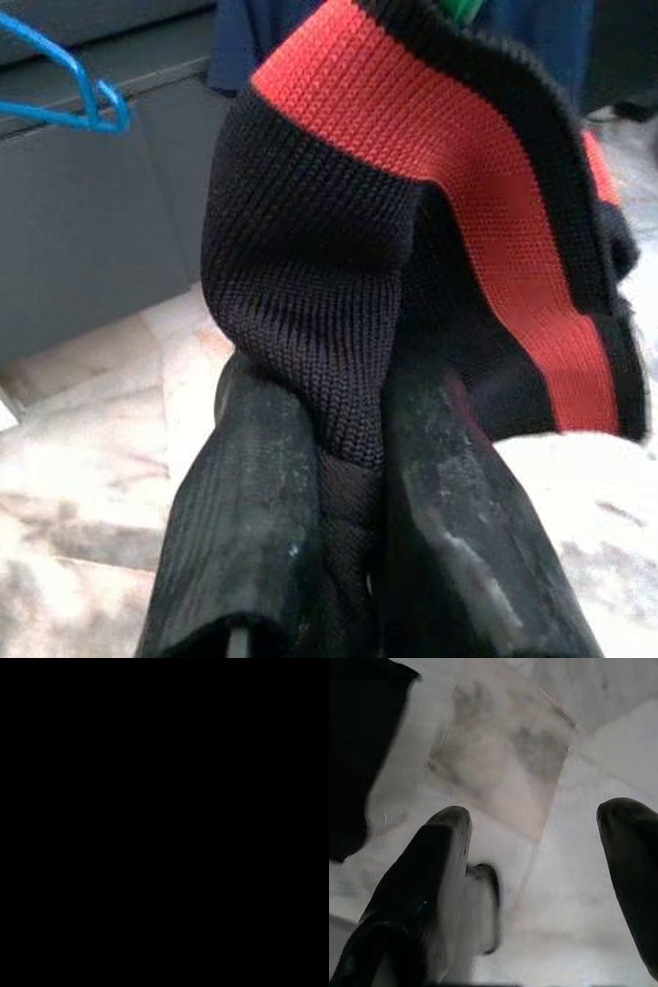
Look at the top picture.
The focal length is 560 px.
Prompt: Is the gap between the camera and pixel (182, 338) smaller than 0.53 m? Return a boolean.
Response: false

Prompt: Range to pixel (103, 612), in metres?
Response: Its depth is about 0.747 m.

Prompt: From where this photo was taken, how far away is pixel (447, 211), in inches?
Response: Close to 3.1 in.

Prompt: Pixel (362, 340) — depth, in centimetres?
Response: Approximately 7.3 cm.

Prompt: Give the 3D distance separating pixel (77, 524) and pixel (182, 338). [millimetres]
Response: About 398 mm apart.

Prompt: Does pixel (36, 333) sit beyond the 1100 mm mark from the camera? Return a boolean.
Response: false

